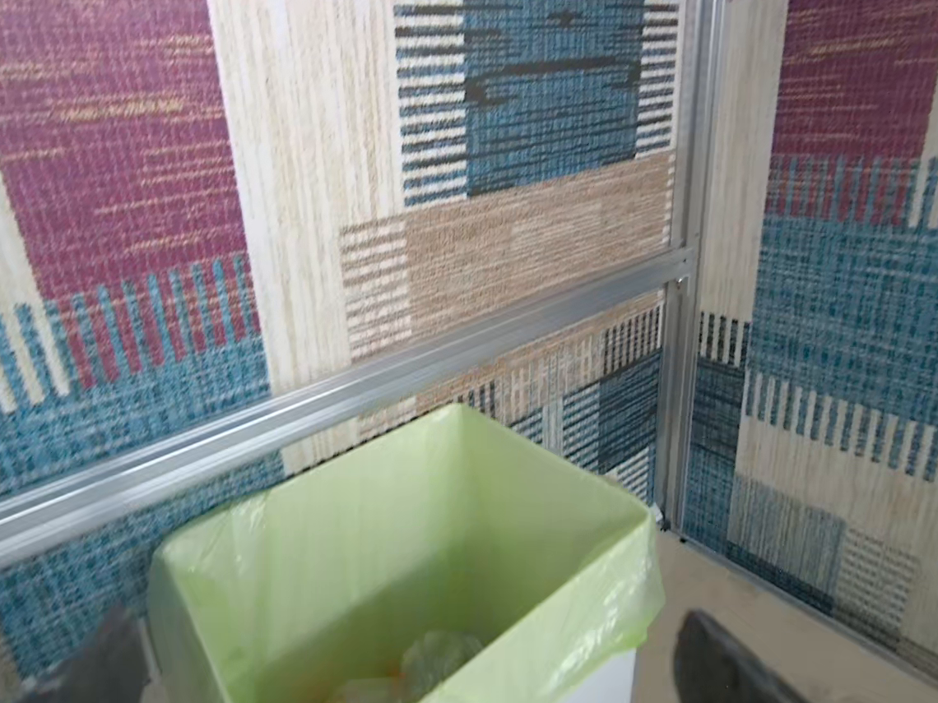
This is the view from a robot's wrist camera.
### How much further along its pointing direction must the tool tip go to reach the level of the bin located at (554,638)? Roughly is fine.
6 inches ahead.

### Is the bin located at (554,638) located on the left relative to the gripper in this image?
no

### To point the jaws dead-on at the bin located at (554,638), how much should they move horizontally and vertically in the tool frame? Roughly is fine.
You'd move 4 inches right and 9 inches down.

